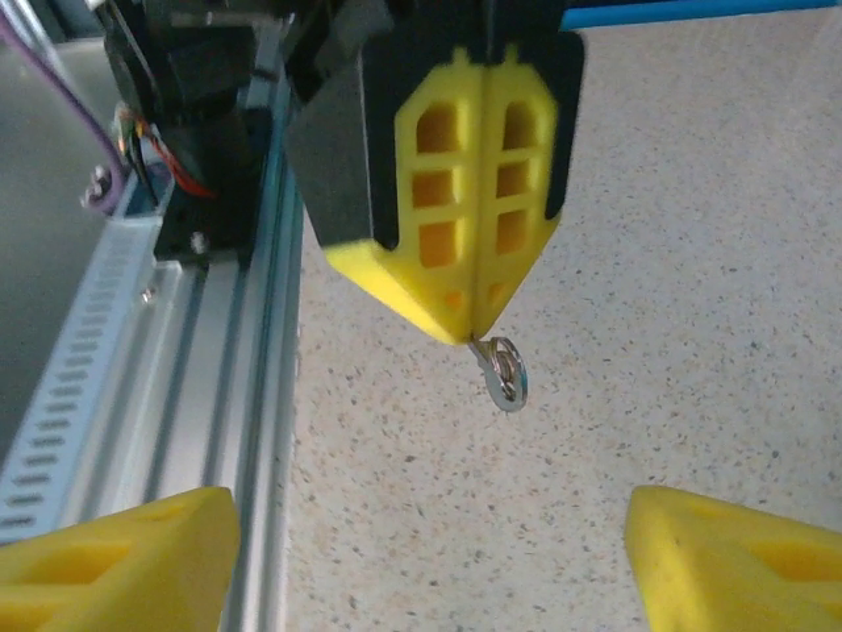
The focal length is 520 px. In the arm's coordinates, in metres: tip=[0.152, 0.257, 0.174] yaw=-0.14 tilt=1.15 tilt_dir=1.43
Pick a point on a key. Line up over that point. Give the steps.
Key: at (501, 370)
Spot straight below the gripper: below the image
Offset right in the image ≈ 0.016 m
Offset up in the image ≈ 0.034 m
Image right, in the arm's axes = (cos(yaw), sin(yaw)) = (cos(-0.14), sin(-0.14)) = (0.990, -0.140)
Image up, in the arm's axes = (-sin(yaw), cos(yaw)) = (0.140, 0.990)
Move = offset right * image right + offset up * image up = 0.016 * (0.990, -0.140) + 0.034 * (0.140, 0.990) = (0.021, 0.031) m
Target = tip + move = (0.152, 0.257) + (0.021, 0.031) = (0.173, 0.288) m
Distance to move = sqrt(0.021^2 + 0.031^2) = 0.037 m
Lined up before moving (within 0.02 m)? 0.037 >= 0.02, so no
